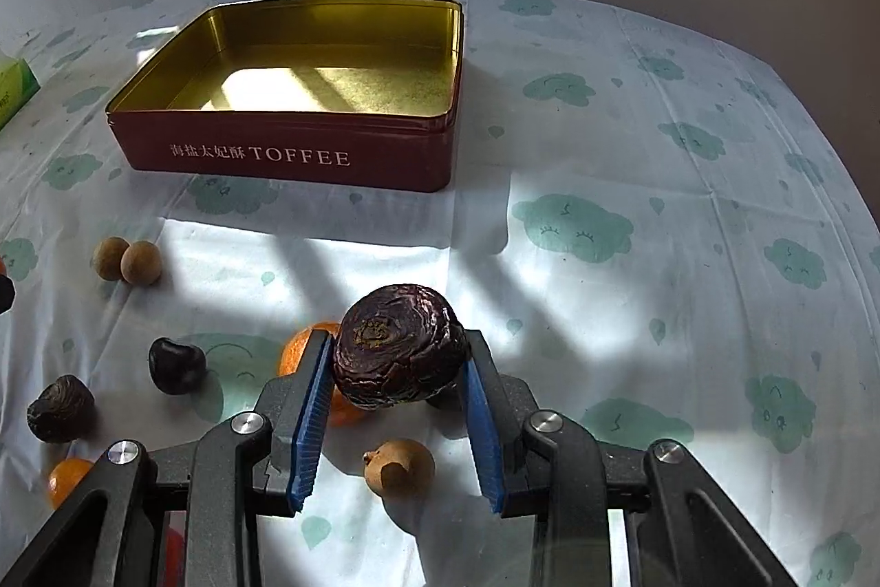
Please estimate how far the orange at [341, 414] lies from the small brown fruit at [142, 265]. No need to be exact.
13 cm
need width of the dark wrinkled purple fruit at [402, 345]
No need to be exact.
3 cm
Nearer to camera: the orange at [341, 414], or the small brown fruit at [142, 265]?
the orange
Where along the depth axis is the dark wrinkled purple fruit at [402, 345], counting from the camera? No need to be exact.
10 cm
